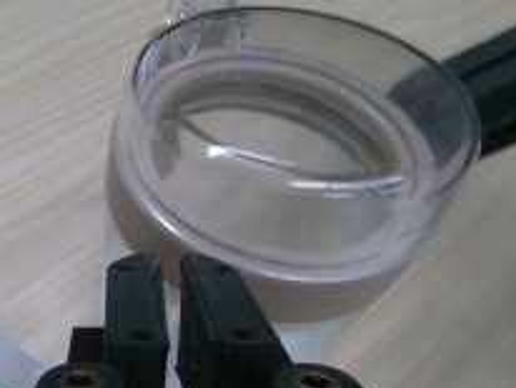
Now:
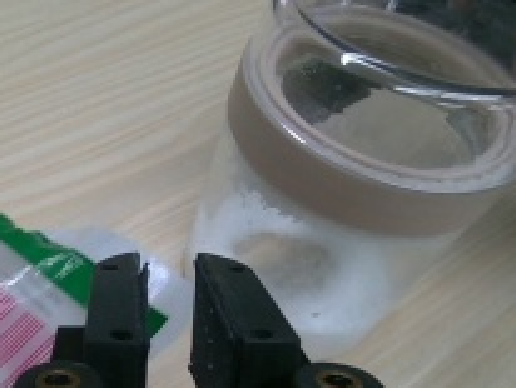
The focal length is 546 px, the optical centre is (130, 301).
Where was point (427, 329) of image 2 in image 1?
[364, 367]
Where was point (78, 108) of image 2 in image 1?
out of view
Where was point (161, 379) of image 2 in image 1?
out of view
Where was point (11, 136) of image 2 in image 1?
out of view
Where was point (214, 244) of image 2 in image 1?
hidden
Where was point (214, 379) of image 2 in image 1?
on the gripper
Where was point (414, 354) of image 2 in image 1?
out of view
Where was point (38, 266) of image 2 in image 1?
out of view
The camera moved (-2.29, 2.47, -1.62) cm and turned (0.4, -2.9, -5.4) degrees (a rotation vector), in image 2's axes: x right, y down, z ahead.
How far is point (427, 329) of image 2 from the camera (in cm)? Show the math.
Match in image 1: (364, 367)
Lens distortion: small
Corrected for the turn = (364, 367) rotated by (-0.4, 2.9, 5.4) degrees = (390, 396)
Parallax in y = 396 − 329 = 67 px
Pixels from centre = 396 − 301 = 95 px
Depth = (focal length × move down − pixels from centre × move ahead) ÷ parallax = (546 × 2.47 − 95 × (-1.62)) ÷ 67 = (1348.62 − (-153.9)) ÷ 67 = 1502.52 ÷ 67 = 22.4 cm
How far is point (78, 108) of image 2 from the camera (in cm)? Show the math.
Match in image 1: out of view, so can't triangulate
Estimated depth ≈ 27.2 cm
